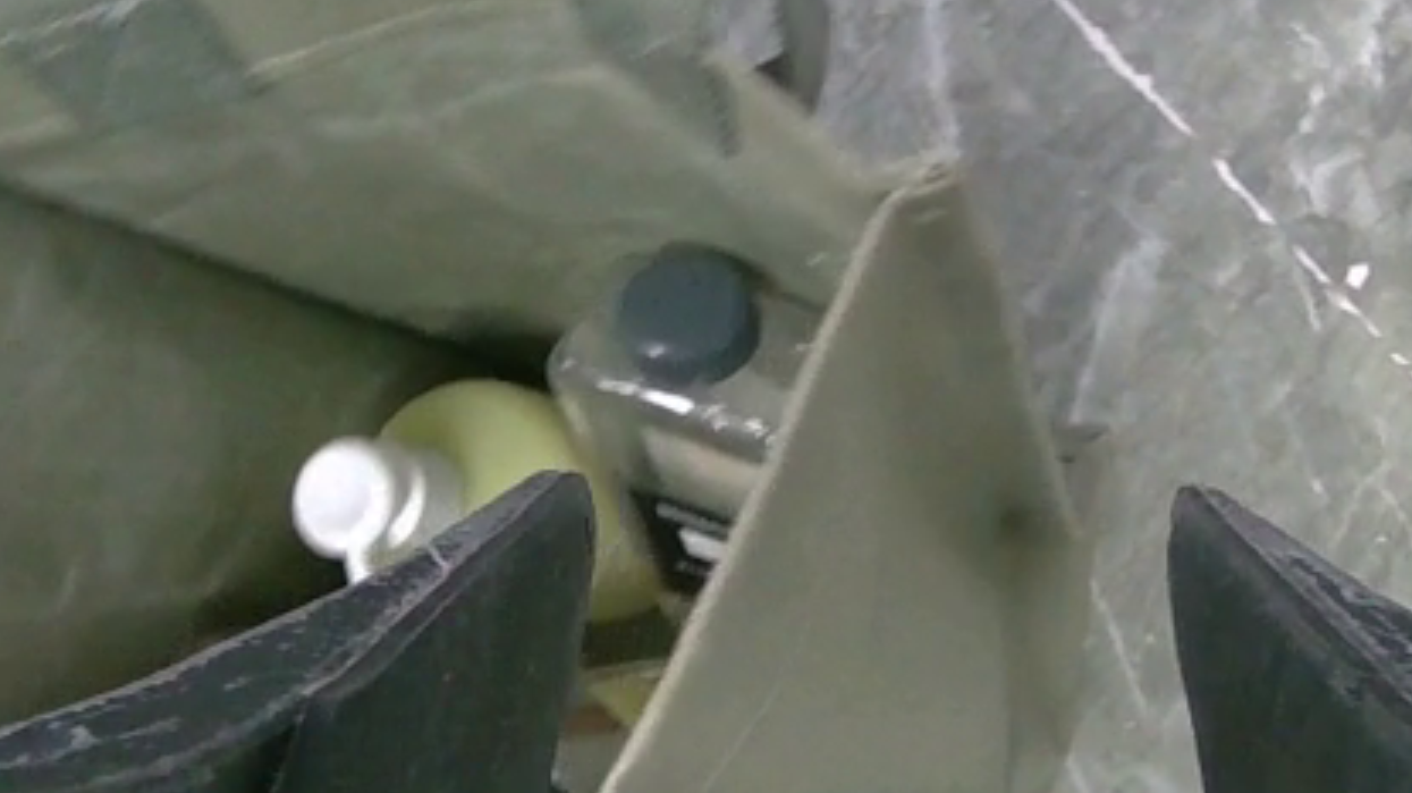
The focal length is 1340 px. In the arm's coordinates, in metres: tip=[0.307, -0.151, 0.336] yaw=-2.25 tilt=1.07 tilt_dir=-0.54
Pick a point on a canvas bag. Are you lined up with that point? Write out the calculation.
Canvas bag: at (335, 165)
Spot straight below the gripper: (1139, 555)
Error right in the image ≈ -0.160 m
Error up in the image ≈ 0.083 m
Image right, in the arm's axes = (cos(yaw), sin(yaw)) = (cos(-2.25), sin(-2.25)) = (-0.628, -0.778)
Image up, in the arm's axes = (-sin(yaw), cos(yaw)) = (0.778, -0.628)
Move = error right × image right + error up × image up = -0.160 × (-0.628, -0.778) + 0.083 × (0.778, -0.628) = (0.165, 0.072) m
Goal = tip + move = (0.307, -0.151) + (0.165, 0.072) = (0.472, -0.079) m
Distance to move = √(0.165² + 0.072²) = 0.180 m
Lined up (within 0.02 m)? 0.180 ≥ 0.02, so no
